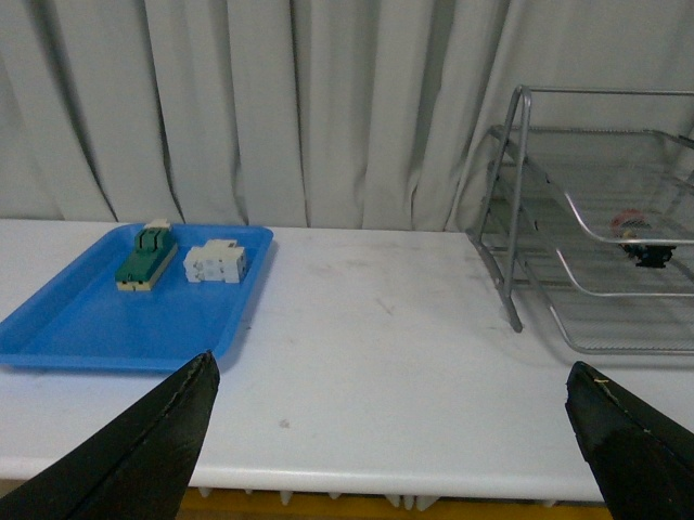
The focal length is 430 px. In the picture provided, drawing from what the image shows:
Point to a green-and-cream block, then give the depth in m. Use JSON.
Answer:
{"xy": [146, 261], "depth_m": 0.597}

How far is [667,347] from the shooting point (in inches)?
19.97

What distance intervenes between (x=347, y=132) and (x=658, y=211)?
0.498 metres

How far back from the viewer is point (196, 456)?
0.091 metres

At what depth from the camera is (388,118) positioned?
633mm

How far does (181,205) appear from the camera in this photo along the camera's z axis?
2.434 feet

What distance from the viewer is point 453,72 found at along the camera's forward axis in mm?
596

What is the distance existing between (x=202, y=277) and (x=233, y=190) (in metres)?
0.185

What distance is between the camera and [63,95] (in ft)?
2.100

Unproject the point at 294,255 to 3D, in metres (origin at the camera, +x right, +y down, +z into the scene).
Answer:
(-0.082, -0.018, 0.685)

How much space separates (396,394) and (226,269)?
29.6cm

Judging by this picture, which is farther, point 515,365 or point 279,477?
point 515,365

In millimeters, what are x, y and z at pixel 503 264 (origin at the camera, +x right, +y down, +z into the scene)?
(239, -2, 658)

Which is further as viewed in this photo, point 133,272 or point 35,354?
point 133,272

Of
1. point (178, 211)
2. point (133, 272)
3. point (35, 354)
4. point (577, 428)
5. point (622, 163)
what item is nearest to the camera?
point (577, 428)

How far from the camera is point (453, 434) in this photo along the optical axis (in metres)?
0.398

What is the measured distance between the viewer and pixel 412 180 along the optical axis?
2.299 ft

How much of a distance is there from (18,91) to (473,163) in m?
0.684

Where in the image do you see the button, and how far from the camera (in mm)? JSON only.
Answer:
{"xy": [654, 257], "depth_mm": 475}
